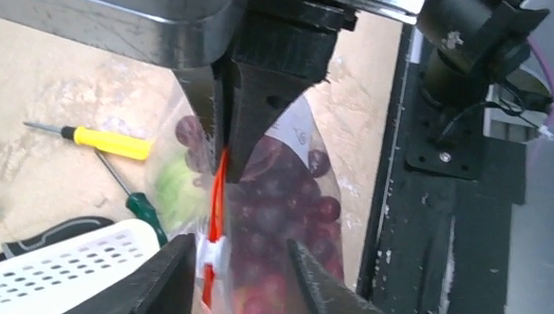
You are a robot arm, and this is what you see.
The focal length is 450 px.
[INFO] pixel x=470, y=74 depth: 385 mm
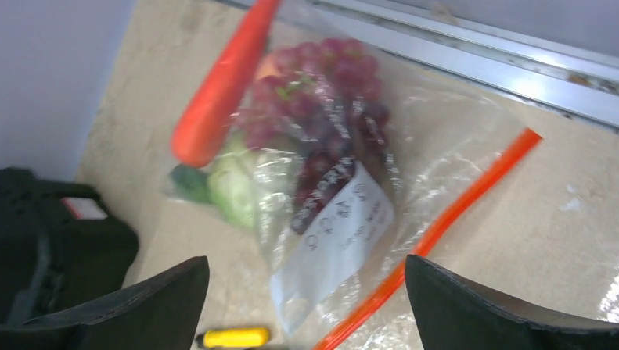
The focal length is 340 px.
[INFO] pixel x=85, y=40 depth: 519 mm
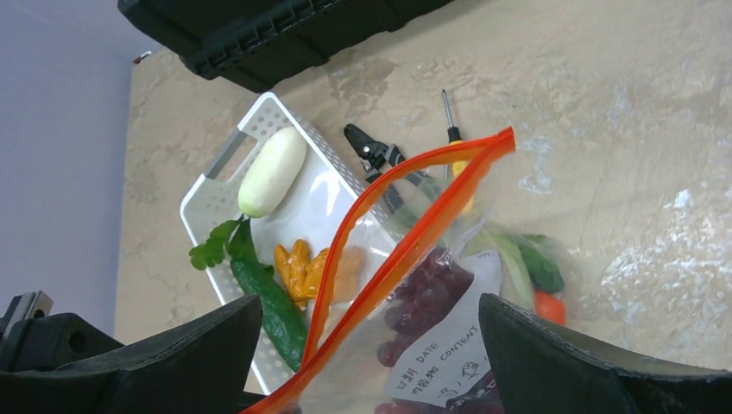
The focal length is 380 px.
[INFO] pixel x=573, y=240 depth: 336 mm
